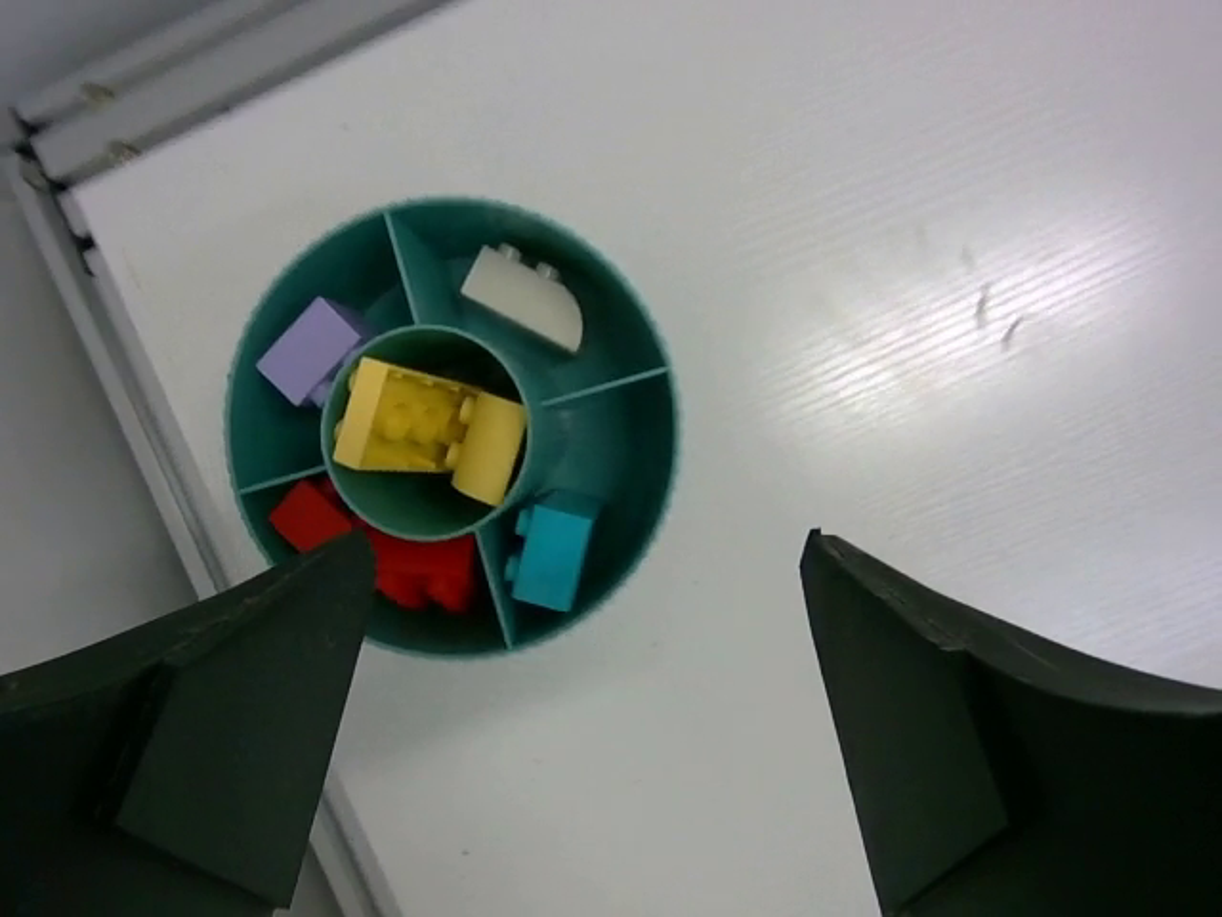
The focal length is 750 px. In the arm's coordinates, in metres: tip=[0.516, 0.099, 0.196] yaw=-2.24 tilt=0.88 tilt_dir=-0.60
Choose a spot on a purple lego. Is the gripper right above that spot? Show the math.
Purple lego: pixel (298, 363)
Spot straight below the gripper: (630, 513)
Gap right in the image ≈ -0.106 m
Gap up in the image ≈ 0.053 m
Image right, in the arm's axes = (cos(yaw), sin(yaw)) = (cos(-2.24), sin(-2.24)) = (-0.620, -0.784)
Image up, in the arm's axes = (-sin(yaw), cos(yaw)) = (0.784, -0.620)
Move = gap right × image right + gap up × image up = -0.106 × (-0.620, -0.784) + 0.053 × (0.784, -0.620) = (0.107, 0.050) m
Target = tip + move = (0.516, 0.099) + (0.107, 0.050) = (0.623, 0.149) m
Distance to move = √(0.107² + 0.050²) = 0.118 m
Lined up (within 0.02 m)? 0.118 ≥ 0.02, so no
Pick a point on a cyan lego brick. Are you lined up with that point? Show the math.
Cyan lego brick: pixel (554, 526)
Spot straight below the gripper: (630, 513)
Gap right in the image ≈ -0.022 m
Gap up in the image ≈ -0.001 m
Image right, in the arm's axes = (cos(yaw), sin(yaw)) = (cos(-2.24), sin(-2.24)) = (-0.620, -0.784)
Image up, in the arm's axes = (-sin(yaw), cos(yaw)) = (0.784, -0.620)
Move = gap right × image right + gap up × image up = -0.022 × (-0.620, -0.784) + (-0.001) × (0.784, -0.620) = (0.013, 0.018) m
Target = tip + move = (0.516, 0.099) + (0.013, 0.018) = (0.529, 0.117) m
Distance to move = √(0.013² + 0.018²) = 0.022 m
Lined up (within 0.02 m)? 0.022 ≥ 0.02, so no
